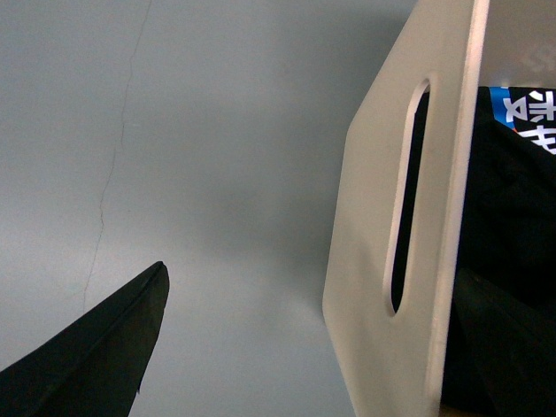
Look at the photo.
Query: how far away is the spot at pixel x=260, y=375 from the camera in this shot
Result: 11.3 in
Query: Of the spot at pixel x=515, y=197 and the spot at pixel x=459, y=196, which is a longer way from the camera?
Result: the spot at pixel x=515, y=197
Query: What's the camera depth reading for the spot at pixel x=54, y=254?
Result: 11.3 in
